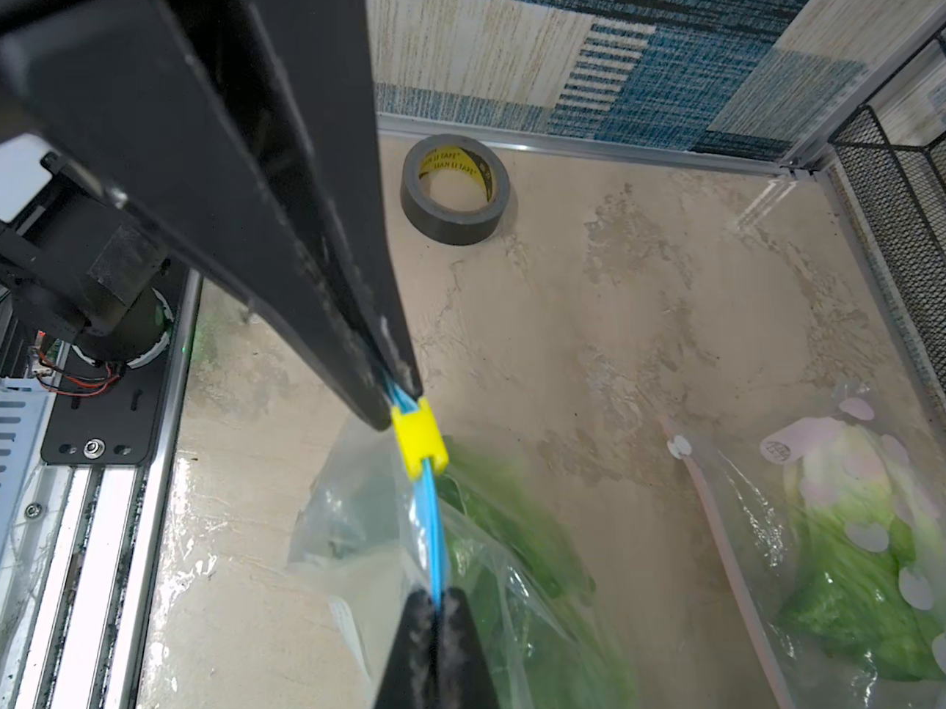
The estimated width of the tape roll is 4.1 in.
